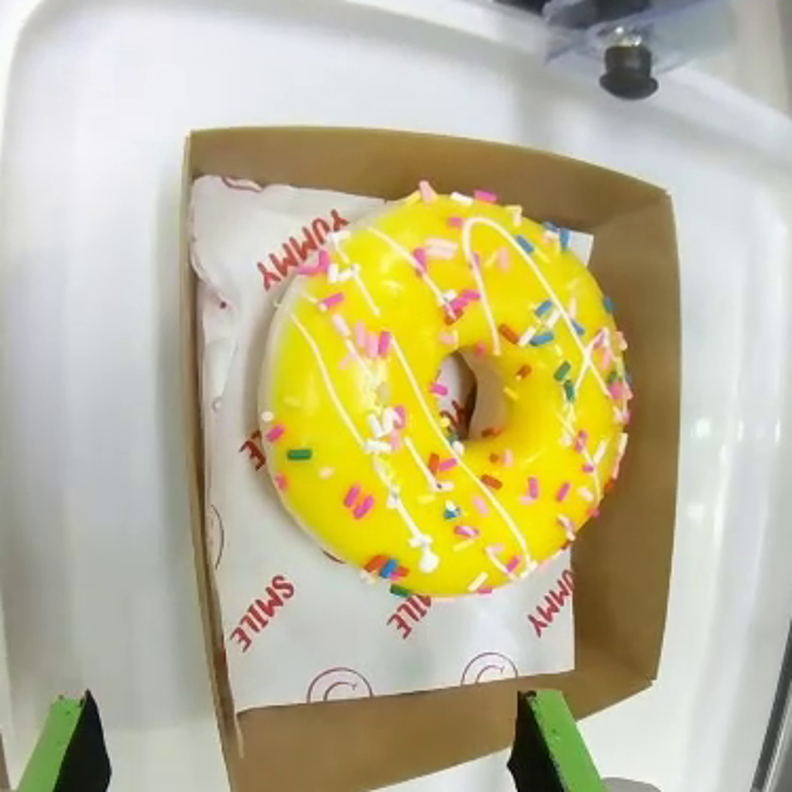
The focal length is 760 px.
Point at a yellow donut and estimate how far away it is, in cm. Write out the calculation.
Pixel: (434, 512)
Opposite edges: (350, 230), (536, 564)
Span in the image = √((536 - 350)² + (564 - 230)²) = 382 px
Physical span ≈ 8.5 cm
Distance = focal length · physical span / span in the image = 760 · 8.5 / 382 = 16.9 cm
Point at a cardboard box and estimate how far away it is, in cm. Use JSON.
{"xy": [303, 755], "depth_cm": 17.5}
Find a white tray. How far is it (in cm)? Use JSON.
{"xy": [72, 62], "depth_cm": 13.8}
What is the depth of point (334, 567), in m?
0.189
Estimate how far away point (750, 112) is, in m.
0.215
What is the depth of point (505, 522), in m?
0.165
